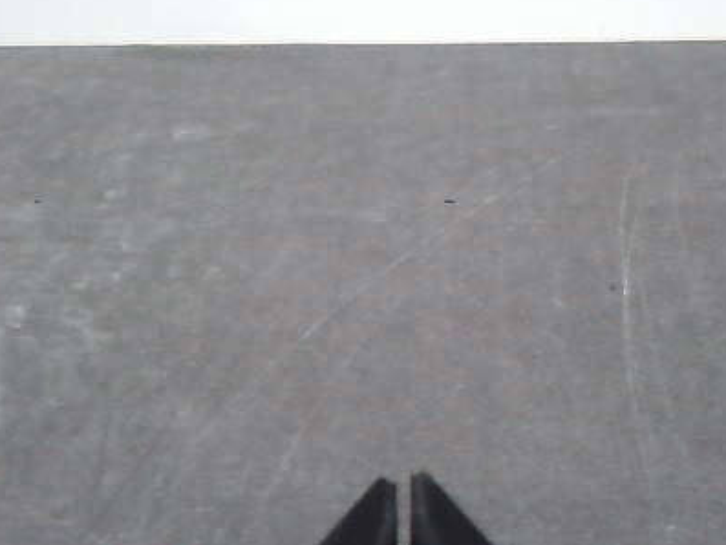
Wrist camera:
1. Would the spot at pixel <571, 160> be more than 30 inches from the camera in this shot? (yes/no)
No.
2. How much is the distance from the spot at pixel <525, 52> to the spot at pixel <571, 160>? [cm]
A straight line from the spot at pixel <525, 52> to the spot at pixel <571, 160> would be 21.6 centimetres long.
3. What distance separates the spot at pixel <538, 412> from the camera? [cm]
In camera coordinates, the spot at pixel <538, 412> has a depth of 30.5 centimetres.
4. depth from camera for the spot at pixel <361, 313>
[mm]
In camera coordinates, the spot at pixel <361, 313> has a depth of 364 millimetres.
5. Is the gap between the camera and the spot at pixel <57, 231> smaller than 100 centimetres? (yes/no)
Yes.
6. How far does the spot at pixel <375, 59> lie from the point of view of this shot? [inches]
From where the picture was taken, the spot at pixel <375, 59> is about 26.4 inches away.
